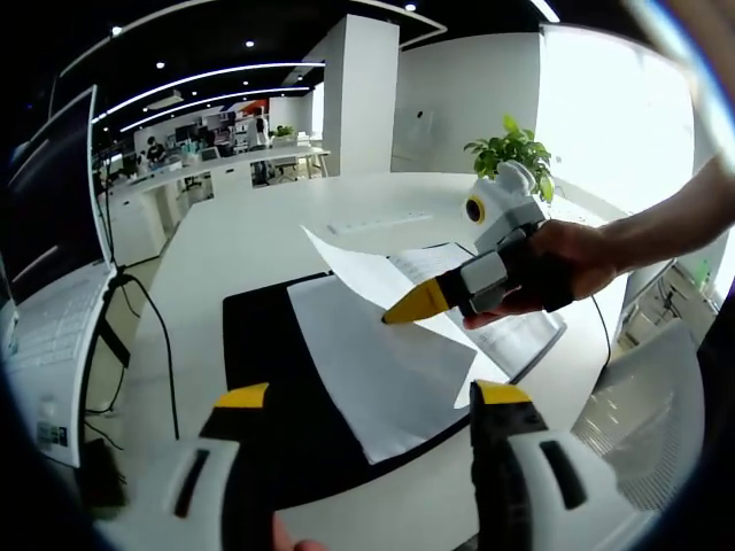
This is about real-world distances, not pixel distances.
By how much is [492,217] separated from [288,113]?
762.1cm

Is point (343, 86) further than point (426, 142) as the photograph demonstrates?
No

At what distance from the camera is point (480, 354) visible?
0.882 feet

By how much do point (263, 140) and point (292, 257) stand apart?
434.9cm

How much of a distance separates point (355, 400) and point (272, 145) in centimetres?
448.4

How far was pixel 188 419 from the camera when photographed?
0.173 meters

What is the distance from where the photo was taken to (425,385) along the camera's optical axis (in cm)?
23.9

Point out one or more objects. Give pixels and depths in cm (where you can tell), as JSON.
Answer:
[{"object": "potted plant", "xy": [510, 155], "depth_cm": 71.6}, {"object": "page", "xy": [356, 276]}]

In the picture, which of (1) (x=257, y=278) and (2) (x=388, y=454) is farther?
(1) (x=257, y=278)

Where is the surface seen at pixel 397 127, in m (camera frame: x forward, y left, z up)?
(3.243, -0.410, 2.282)

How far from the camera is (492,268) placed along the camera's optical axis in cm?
15.9

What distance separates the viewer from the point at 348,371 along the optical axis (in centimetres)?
25.5

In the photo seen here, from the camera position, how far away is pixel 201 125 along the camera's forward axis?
11.570 feet

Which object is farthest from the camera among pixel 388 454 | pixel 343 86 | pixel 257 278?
pixel 343 86

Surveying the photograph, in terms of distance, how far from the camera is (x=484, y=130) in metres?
2.185

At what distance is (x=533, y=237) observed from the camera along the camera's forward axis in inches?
6.60

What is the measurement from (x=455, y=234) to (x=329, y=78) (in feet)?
9.802

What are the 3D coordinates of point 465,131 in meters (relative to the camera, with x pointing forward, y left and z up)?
(2.387, -1.135, 1.734)
